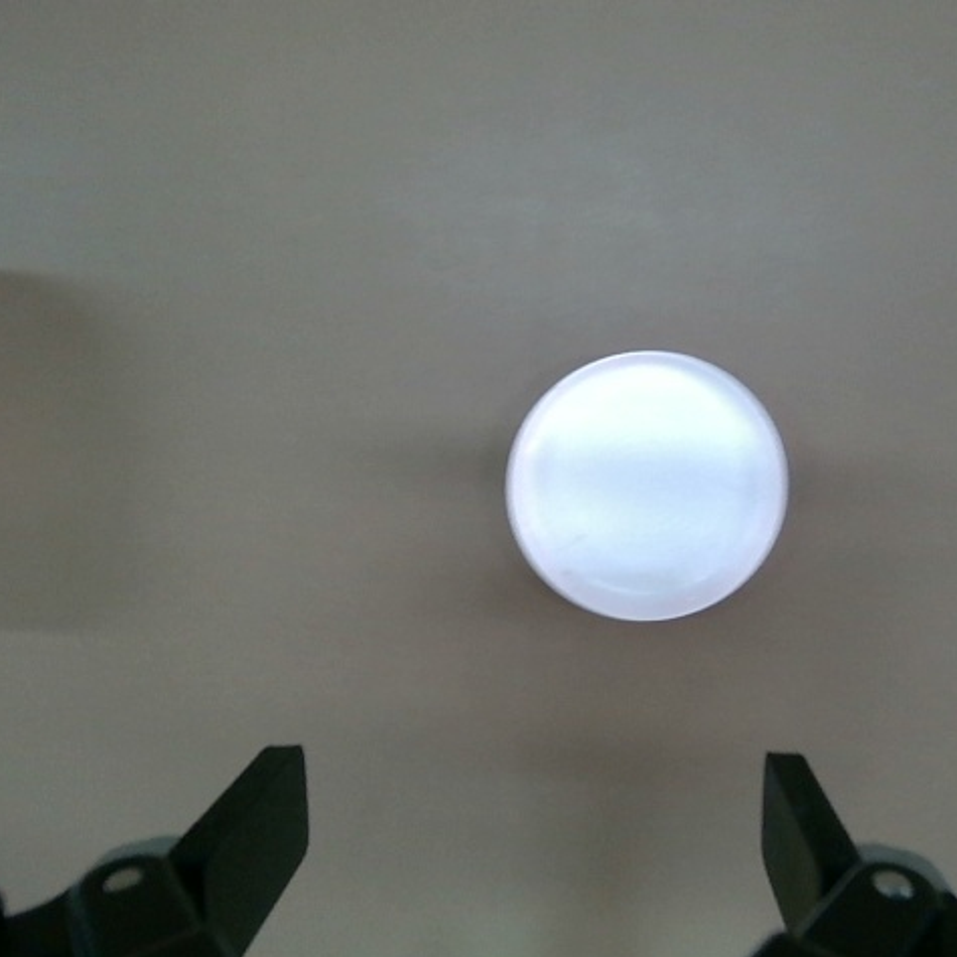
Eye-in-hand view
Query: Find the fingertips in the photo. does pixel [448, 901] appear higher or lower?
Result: In the photo, pixel [448, 901] appears lower than the fingertips.
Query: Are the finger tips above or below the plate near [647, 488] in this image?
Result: The finger tips appear below the plate near [647, 488] in the image.
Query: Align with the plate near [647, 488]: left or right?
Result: Right!
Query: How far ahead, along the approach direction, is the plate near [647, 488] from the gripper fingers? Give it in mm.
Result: Roughly 373 mm ahead of the tips.
